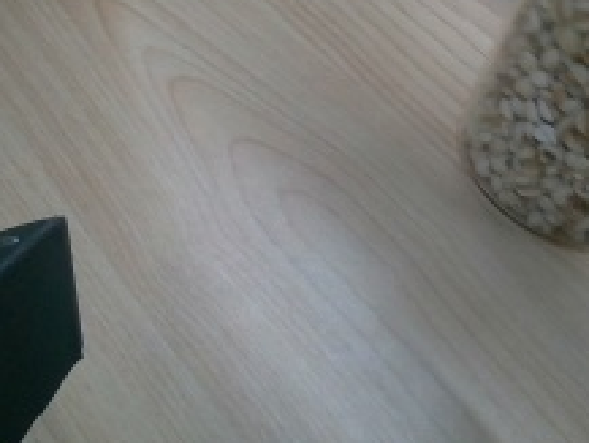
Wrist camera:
Is the camera closer to pixel <378, 313> than to pixel <6, 6>? Answer yes or no. yes
Is the camera closer to pixel <280, 161> than to pixel <289, 1>? Answer yes or no. yes
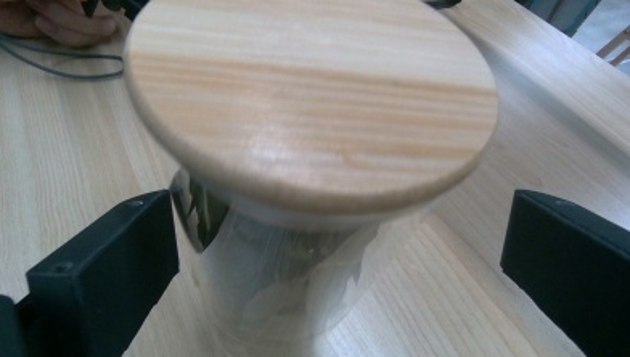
Is the camera closer to pixel <2, 76> than to pixel <600, 36>? Answer yes or no. yes
Is the camera closer to pixel <184, 327> than to pixel <511, 315>? Answer yes or no. yes
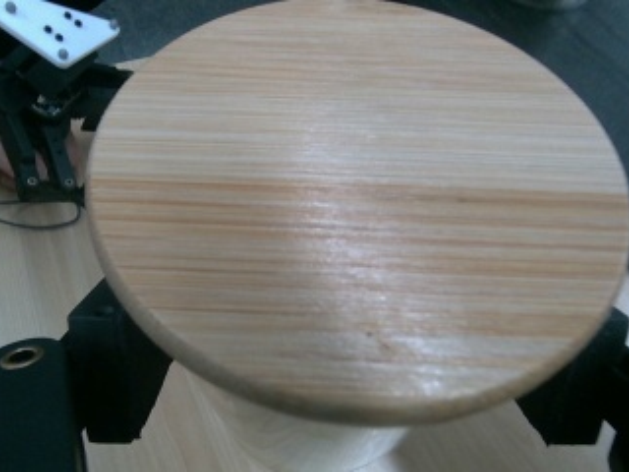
Is the camera closer to pixel <449, 79> than to pixel <319, 388>? Answer yes or no. no
